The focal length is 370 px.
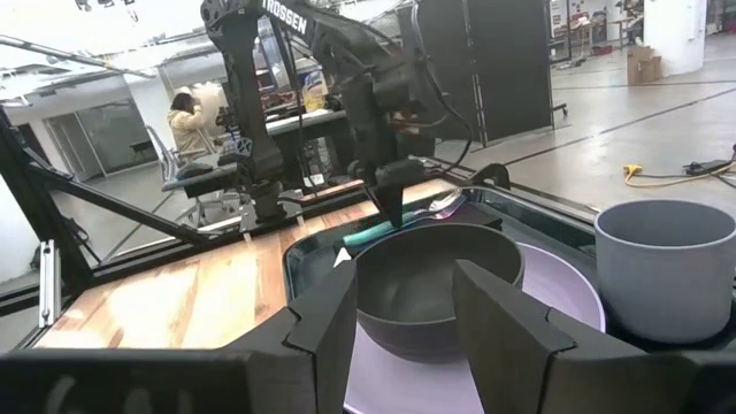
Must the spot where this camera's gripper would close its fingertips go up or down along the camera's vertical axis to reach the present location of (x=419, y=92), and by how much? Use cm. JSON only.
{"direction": "up", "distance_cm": 15.5}

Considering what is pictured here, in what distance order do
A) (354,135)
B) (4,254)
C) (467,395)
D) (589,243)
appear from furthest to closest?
(4,254) > (354,135) > (589,243) > (467,395)

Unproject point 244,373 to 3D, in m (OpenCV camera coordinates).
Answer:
(-0.012, 0.016, 0.035)

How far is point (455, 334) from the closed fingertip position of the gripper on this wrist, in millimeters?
164

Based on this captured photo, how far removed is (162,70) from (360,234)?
4.37 metres

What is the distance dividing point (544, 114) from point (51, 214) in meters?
4.19

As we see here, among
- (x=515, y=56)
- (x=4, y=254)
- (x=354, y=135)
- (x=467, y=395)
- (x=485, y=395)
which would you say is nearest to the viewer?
(x=485, y=395)

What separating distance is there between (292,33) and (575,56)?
17.293 feet

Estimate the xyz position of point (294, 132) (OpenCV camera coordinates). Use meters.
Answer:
(-0.241, -0.249, 1.219)

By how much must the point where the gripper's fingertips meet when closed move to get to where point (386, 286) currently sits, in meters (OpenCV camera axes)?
(0.007, 0.057, 0.253)

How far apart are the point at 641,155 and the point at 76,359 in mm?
3674

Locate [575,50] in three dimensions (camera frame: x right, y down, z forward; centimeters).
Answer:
(262.6, -201.7, 468.1)

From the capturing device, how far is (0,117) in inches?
23.62

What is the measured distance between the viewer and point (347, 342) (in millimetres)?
87

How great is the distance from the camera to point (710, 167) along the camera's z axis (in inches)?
99.28

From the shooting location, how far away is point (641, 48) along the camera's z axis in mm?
4294

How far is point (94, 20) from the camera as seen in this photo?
377.4cm

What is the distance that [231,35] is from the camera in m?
0.58

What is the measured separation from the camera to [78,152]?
386.1cm

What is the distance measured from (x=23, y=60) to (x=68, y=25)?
53.7cm

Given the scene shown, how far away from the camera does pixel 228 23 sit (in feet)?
1.88

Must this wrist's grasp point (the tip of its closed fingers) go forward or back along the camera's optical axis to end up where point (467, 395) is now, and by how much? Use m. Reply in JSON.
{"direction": "forward", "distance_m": 0.178}

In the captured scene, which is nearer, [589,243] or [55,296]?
[589,243]

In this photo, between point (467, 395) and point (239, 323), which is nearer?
point (467, 395)

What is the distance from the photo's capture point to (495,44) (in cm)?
362.0

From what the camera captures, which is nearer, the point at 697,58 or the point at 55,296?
the point at 55,296

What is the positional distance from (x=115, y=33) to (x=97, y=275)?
4.27 m
